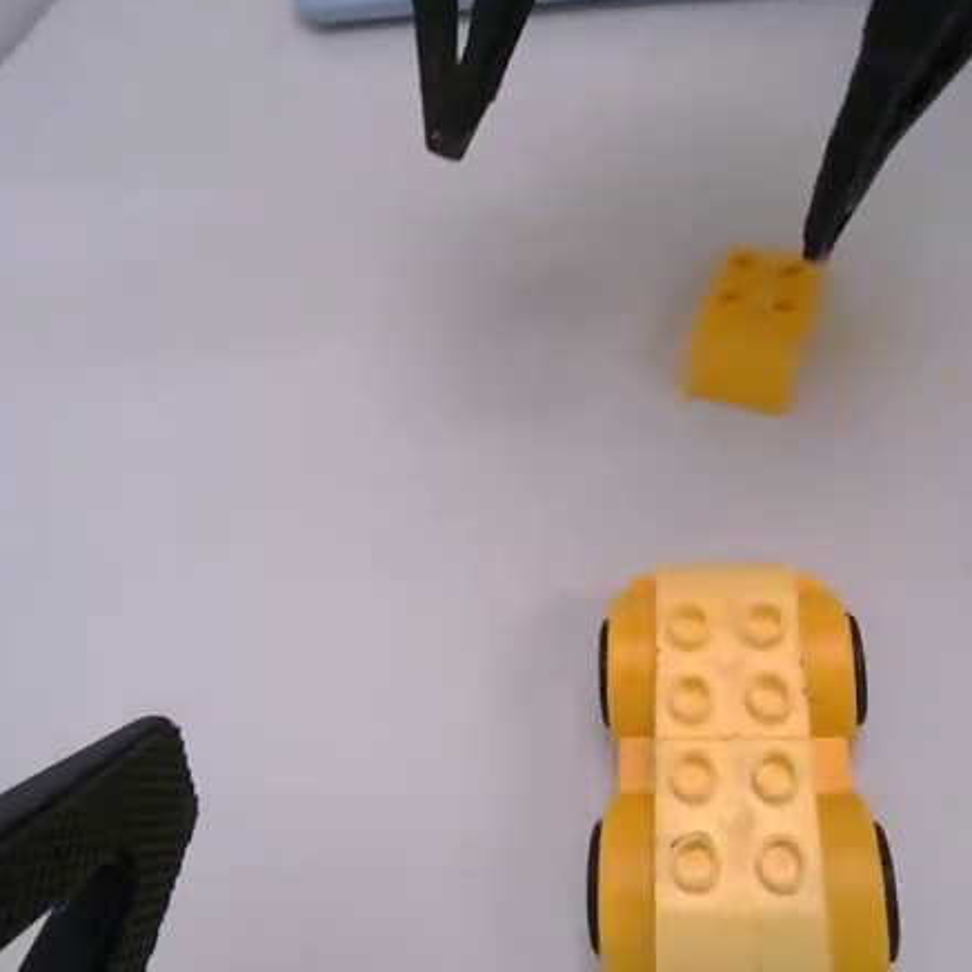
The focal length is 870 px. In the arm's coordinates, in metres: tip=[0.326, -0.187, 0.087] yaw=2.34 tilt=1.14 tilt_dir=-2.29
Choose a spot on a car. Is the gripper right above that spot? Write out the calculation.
Car: at (744, 786)
Spot straight below the gripper: (692, 912)
Offset right in the picture: about 0.012 m
Offset up in the picture: about 0.022 m
Picture right, in the arm's axes = (cos(yaw), sin(yaw)) = (cos(2.34), sin(2.34)) = (-0.696, 0.718)
Picture up, in the arm's axes = (-sin(yaw), cos(yaw)) = (-0.718, -0.696)
Move = offset right * picture right + offset up * picture up = 0.012 * (-0.696, 0.718) + 0.022 * (-0.718, -0.696) = (-0.024, -0.007) m
Goal = tip + move = (0.326, -0.187) + (-0.024, -0.007) = (0.302, -0.194) m
Length of the move = sqrt((-0.024)^2 + (-0.007)^2) = 0.025 m
Lined up (within 0.02 m)? 0.025 >= 0.02, so no
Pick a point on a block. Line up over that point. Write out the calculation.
Block: at (757, 332)
Spot straight below the gripper: (692, 912)
Offset right in the picture: about 0.029 m
Offset up in the picture: about 0.157 m
Picture right, in the arm's axes = (cos(yaw), sin(yaw)) = (cos(2.34), sin(2.34)) = (-0.696, 0.718)
Picture up, in the arm's axes = (-sin(yaw), cos(yaw)) = (-0.718, -0.696)
Move = offset right * picture right + offset up * picture up = 0.029 * (-0.696, 0.718) + 0.157 * (-0.718, -0.696) = (-0.133, -0.088) m
Goal = tip + move = (0.326, -0.187) + (-0.133, -0.088) = (0.193, -0.275) m
Length of the move = sqrt((-0.133)^2 + (-0.088)^2) = 0.159 m
Lined up before moving (within 0.02 m)? 0.159 >= 0.02, so no
